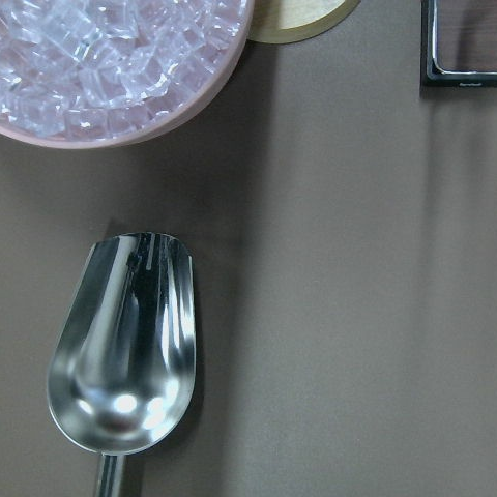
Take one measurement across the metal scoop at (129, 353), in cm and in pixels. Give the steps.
Actual size ≈ 14.9 cm
Endpoints: (95, 451), (171, 237)
Apparent size = √((171 − 95)² + (451 − 237)²) = 227 px
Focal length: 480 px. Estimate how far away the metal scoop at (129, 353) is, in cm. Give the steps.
Distance from the camera = focal length × actual size / apparent size = 480 × 14.9 / 227 = 31.5 cm
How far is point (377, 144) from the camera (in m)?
0.353
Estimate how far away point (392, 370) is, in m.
0.356
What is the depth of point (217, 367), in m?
0.356
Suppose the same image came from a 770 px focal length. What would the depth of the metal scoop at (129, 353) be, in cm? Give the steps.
Distance from the camera = focal length × actual size / apparent size = 770 × 14.9 / 227 = 50.5 cm
